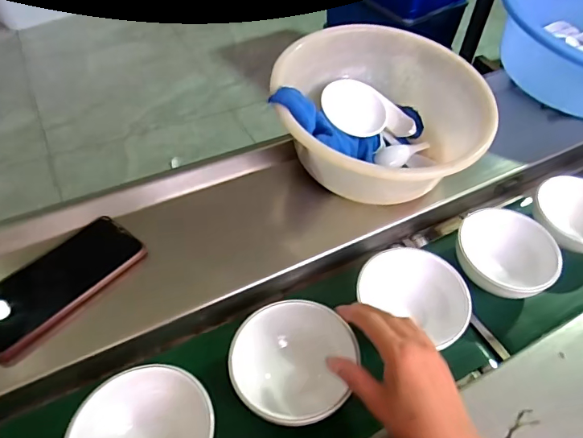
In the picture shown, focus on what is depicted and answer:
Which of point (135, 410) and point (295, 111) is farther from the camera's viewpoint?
point (295, 111)

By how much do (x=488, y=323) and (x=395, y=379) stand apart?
21.4 centimetres

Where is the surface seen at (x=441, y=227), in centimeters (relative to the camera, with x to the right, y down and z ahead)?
(20.4, 1.1, 59.2)

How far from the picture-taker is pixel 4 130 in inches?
73.66

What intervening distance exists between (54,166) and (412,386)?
192.7cm

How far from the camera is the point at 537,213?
548mm

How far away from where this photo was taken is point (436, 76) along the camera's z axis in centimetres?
59.2

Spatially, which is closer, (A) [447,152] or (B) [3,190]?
(A) [447,152]

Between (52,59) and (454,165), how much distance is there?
2.428m

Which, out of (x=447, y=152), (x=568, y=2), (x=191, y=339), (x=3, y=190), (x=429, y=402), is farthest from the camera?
(x=3, y=190)

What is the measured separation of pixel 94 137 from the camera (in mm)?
1967

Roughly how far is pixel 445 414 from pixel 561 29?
2.565ft

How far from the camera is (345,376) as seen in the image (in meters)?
0.367

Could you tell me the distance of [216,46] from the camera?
251.4 centimetres

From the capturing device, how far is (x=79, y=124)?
202.5cm

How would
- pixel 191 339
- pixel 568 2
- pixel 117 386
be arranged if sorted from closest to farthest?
pixel 117 386
pixel 191 339
pixel 568 2

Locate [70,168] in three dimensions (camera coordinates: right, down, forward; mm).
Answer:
(-887, -203, 1891)

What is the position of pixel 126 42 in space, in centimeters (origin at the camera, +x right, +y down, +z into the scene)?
(-86.2, -93.1, 244.3)

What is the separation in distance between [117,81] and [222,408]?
2309 millimetres

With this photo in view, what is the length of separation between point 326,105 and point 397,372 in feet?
1.191

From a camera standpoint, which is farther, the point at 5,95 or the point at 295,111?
the point at 5,95

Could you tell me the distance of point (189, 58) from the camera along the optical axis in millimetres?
2452

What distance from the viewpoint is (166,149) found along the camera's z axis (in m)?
2.047
